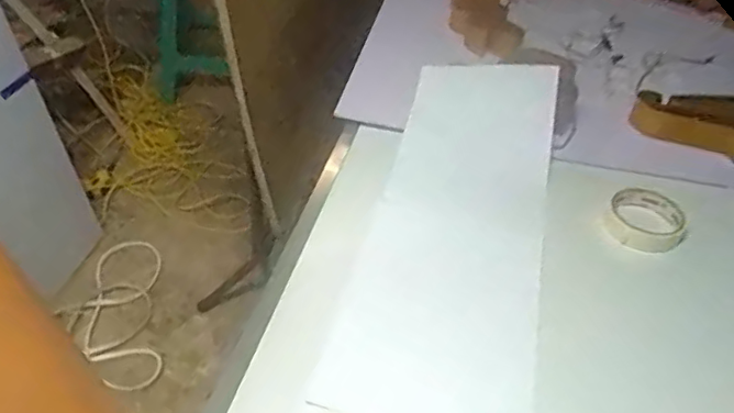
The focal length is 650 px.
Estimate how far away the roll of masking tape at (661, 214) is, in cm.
79.8
